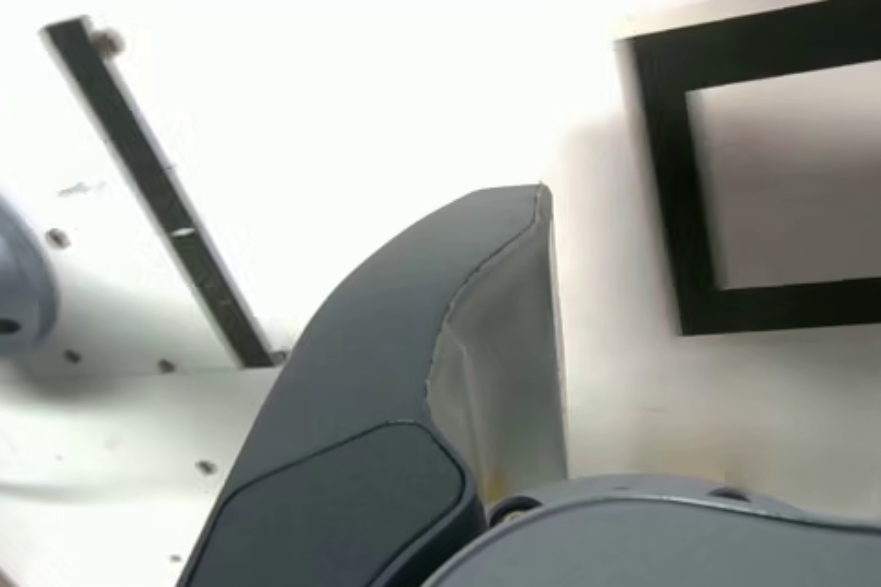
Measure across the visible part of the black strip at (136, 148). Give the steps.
Physical size ≈ 14.8 cm
Endpoints: (62, 23), (265, 365)
Size in pixels = √((265 − 62)² + (365 − 23)²) = 398 px
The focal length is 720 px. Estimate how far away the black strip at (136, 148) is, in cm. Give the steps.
Distance from the camera = focal length × physical size ÷ size in pixels = 720 × 14.8 ÷ 398 = 26.8 cm
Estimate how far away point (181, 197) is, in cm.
26.7
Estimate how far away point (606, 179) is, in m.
0.227
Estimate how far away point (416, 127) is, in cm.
23.1
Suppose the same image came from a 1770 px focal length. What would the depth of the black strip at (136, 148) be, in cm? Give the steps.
Distance from the camera = focal length × physical size ÷ size in pixels = 1770 × 14.8 ÷ 398 = 65.8 cm
